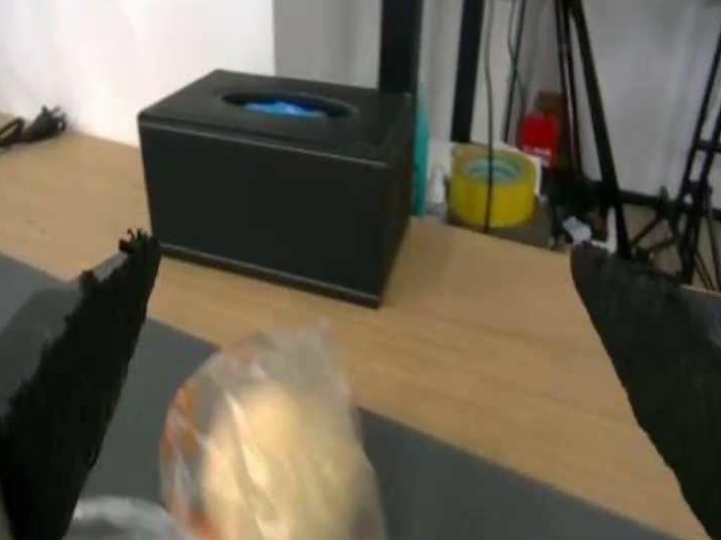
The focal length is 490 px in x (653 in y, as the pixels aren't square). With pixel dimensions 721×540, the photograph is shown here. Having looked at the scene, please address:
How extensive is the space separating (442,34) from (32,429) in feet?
3.40

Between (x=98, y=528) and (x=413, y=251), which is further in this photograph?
(x=413, y=251)

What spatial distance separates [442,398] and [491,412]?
2.9 cm

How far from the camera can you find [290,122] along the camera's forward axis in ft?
1.19

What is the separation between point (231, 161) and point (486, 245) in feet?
0.75

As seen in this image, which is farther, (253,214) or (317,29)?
(317,29)

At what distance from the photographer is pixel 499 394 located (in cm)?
31.2

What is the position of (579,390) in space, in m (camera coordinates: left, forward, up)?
(-0.136, 0.319, -0.056)

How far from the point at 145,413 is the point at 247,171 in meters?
0.14

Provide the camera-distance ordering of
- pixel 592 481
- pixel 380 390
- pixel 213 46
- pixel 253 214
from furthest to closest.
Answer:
pixel 213 46, pixel 253 214, pixel 380 390, pixel 592 481

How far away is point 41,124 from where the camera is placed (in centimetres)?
59.2

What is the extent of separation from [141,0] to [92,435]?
21.02 inches

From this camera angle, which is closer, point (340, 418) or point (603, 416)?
point (340, 418)

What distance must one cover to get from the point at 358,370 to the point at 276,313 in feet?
0.25

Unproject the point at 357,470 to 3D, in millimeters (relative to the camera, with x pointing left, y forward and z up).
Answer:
(2, 212, -64)

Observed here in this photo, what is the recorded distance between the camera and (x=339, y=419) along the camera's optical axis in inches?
8.50

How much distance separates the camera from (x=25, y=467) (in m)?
0.07

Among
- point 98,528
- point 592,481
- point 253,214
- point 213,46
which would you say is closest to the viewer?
point 98,528

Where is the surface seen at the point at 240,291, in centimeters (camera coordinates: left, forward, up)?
(9.3, 37.8, -1.2)

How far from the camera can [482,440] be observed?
28.5cm

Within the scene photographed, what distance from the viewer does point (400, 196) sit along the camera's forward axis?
38.3 centimetres

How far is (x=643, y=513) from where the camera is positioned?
0.846 ft

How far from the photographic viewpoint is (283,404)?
0.691 feet
